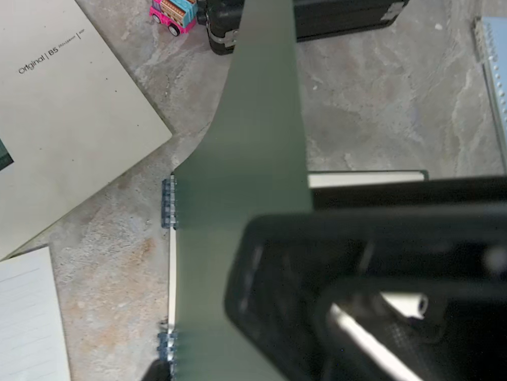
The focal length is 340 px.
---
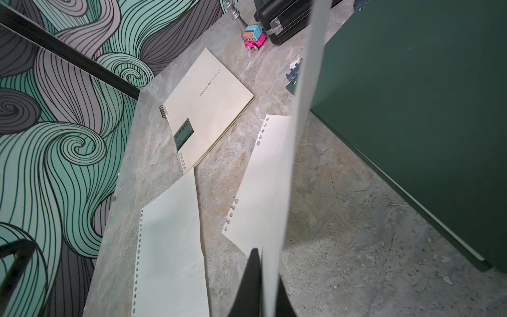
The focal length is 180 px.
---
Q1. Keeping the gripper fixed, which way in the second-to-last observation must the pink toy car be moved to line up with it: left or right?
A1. Right.

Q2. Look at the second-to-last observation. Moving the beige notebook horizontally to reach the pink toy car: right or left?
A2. Right.

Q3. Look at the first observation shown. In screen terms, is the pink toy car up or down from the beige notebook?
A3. Up.

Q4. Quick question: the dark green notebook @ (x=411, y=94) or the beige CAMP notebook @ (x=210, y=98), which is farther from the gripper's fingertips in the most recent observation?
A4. The beige CAMP notebook.

